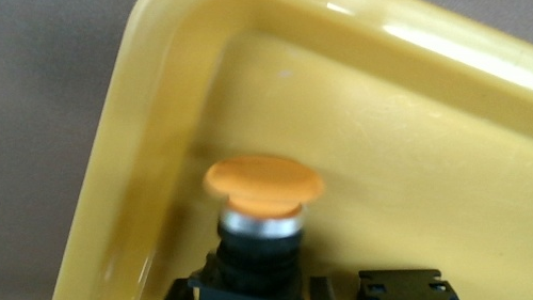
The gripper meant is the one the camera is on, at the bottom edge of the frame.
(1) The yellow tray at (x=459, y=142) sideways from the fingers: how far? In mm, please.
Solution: 77 mm to the right
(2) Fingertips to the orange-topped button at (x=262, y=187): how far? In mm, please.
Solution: 60 mm
